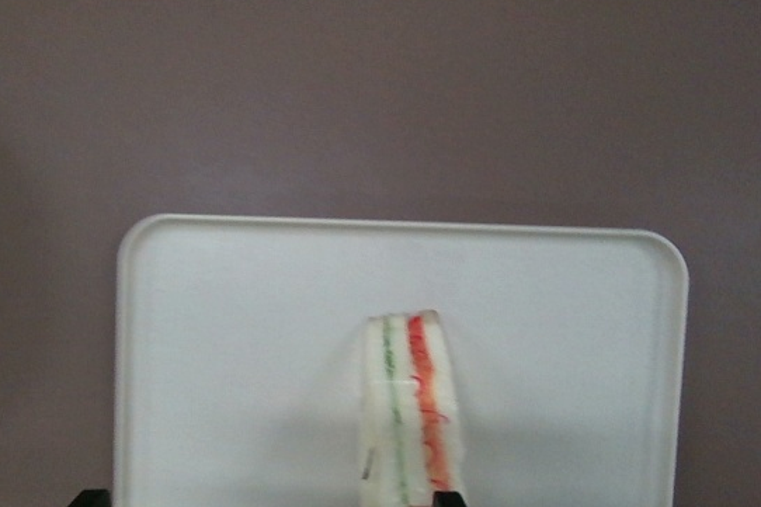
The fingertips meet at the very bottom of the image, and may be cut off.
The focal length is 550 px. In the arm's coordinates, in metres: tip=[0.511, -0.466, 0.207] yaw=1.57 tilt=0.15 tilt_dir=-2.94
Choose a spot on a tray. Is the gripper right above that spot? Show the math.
Tray: at (229, 400)
Going straight down, the gripper lands at: (307, 393)
Error right in the picture ≈ -0.054 m
Error up in the picture ≈ -0.005 m
Picture right, in the arm's axes = (cos(yaw), sin(yaw)) = (cos(1.57), sin(1.57)) = (0.001, 1.000)
Picture up, in the arm's axes = (-sin(yaw), cos(yaw)) = (-1.000, 0.001)
Move = error right × picture right + error up × picture up = -0.054 × (0.001, 1.000) + (-0.005) × (-1.000, 0.001) = (0.005, -0.054) m
New position = tip + move = (0.511, -0.466) + (0.005, -0.054) = (0.516, -0.520) m
Length of the move = √(0.005² + (-0.054)²) = 0.054 m
Lined up (within 0.02 m)? 0.054 ≥ 0.02, so no
